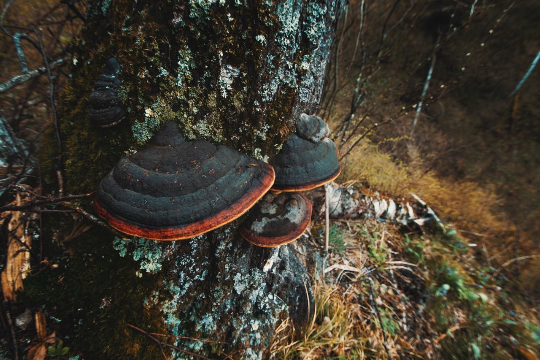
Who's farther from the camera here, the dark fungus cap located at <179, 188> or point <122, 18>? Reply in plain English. Of the dark fungus cap located at <179, 188> and point <122, 18>, the camera is farther from point <122, 18>.
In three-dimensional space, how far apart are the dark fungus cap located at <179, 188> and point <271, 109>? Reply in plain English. The estimated distance from point <271, 109> to the dark fungus cap located at <179, 188> is 19.8 cm.
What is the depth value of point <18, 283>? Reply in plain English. The estimated depth of point <18, 283> from the camera is 33.4 cm.
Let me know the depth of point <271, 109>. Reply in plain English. Looking through the camera, point <271, 109> is about 39.0 cm away.
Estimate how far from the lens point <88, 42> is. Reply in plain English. Point <88, 42> sits 37.3 cm from the camera.
